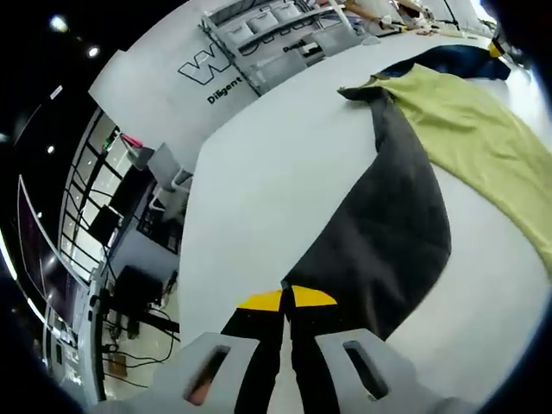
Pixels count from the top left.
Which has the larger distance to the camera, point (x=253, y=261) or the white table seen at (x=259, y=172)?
The white table seen at (x=259, y=172)
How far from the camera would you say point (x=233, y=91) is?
6.7 ft
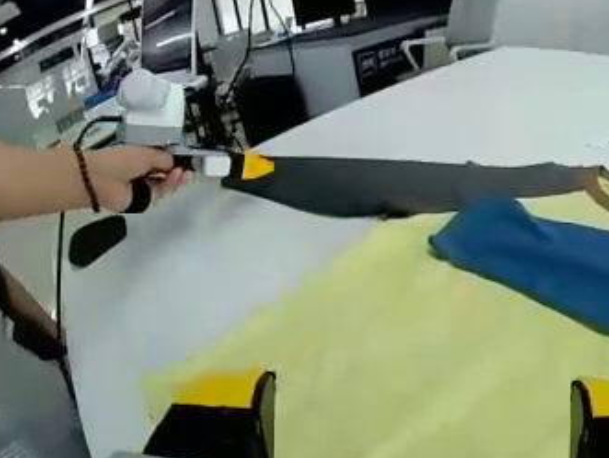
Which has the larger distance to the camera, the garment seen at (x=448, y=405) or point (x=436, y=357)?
Point (x=436, y=357)
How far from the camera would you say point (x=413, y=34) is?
7.1 ft
